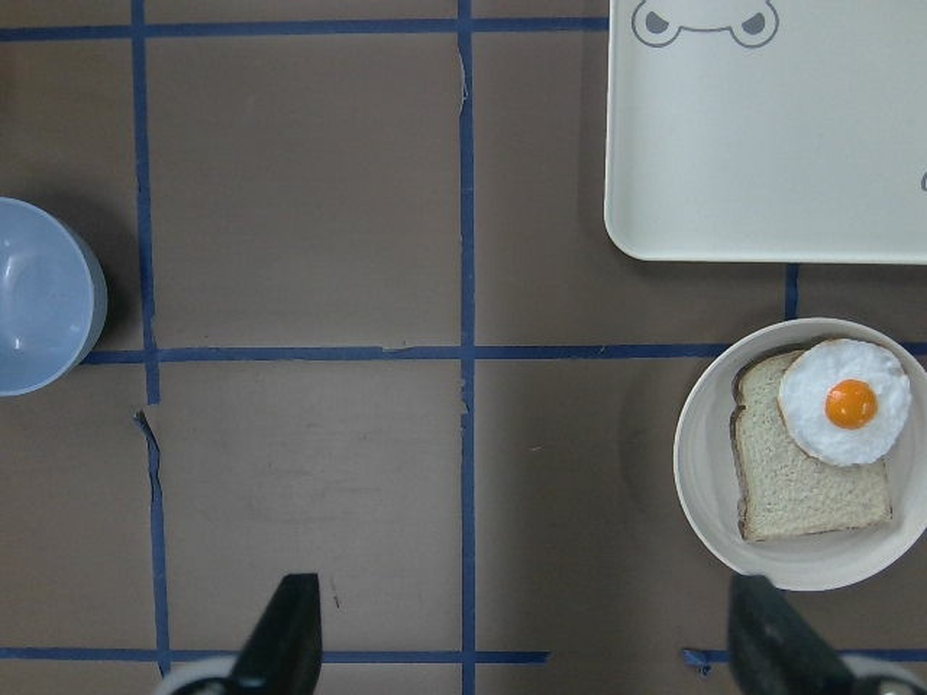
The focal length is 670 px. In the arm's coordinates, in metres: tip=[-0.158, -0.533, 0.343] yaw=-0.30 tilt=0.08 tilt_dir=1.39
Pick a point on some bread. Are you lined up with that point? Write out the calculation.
Bread: pixel (793, 493)
Spot straight below the gripper: (492, 411)
Offset right in the picture ≈ 0.216 m
Offset up in the picture ≈ -0.061 m
Picture right, in the arm's axes = (cos(yaw), sin(yaw)) = (cos(-0.30), sin(-0.30)) = (0.955, -0.296)
Picture up, in the arm's axes = (-sin(yaw), cos(yaw)) = (0.296, 0.955)
Move = offset right × picture right + offset up × picture up = 0.216 × (0.955, -0.296) + (-0.061) × (0.296, 0.955) = (0.188, -0.122) m
Target = tip + move = (-0.158, -0.533) + (0.188, -0.122) = (0.030, -0.655) m
Distance to move = √(0.188² + (-0.122)²) = 0.224 m
Lined up (within 0.02 m)? 0.224 ≥ 0.02, so no
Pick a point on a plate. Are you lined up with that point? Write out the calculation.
Plate: pixel (837, 558)
Spot straight below the gripper: (492, 411)
Offset right in the picture ≈ 0.252 m
Offset up in the picture ≈ -0.111 m
Picture right, in the arm's axes = (cos(yaw), sin(yaw)) = (cos(-0.30), sin(-0.30)) = (0.955, -0.296)
Picture up, in the arm's axes = (-sin(yaw), cos(yaw)) = (0.296, 0.955)
Move = offset right × picture right + offset up × picture up = 0.252 × (0.955, -0.296) + (-0.111) × (0.296, 0.955) = (0.208, -0.181) m
Target = tip + move = (-0.158, -0.533) + (0.208, -0.181) = (0.050, -0.714) m
Distance to move = √(0.208² + (-0.181)²) = 0.276 m
Lined up (within 0.02 m)? 0.276 ≥ 0.02, so no
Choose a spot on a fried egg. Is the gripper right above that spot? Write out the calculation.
Fried egg: pixel (845, 391)
Spot straight below the gripper: (492, 411)
Offset right in the picture ≈ 0.247 m
Offset up in the picture ≈ 0.014 m
Picture right, in the arm's axes = (cos(yaw), sin(yaw)) = (cos(-0.30), sin(-0.30)) = (0.955, -0.296)
Picture up, in the arm's axes = (-sin(yaw), cos(yaw)) = (0.296, 0.955)
Move = offset right × picture right + offset up × picture up = 0.247 × (0.955, -0.296) + 0.014 × (0.296, 0.955) = (0.240, -0.060) m
Target = tip + move = (-0.158, -0.533) + (0.240, -0.060) = (0.082, -0.593) m
Distance to move = √(0.240² + (-0.060)²) = 0.247 m
Lined up (within 0.02 m)? 0.247 ≥ 0.02, so no
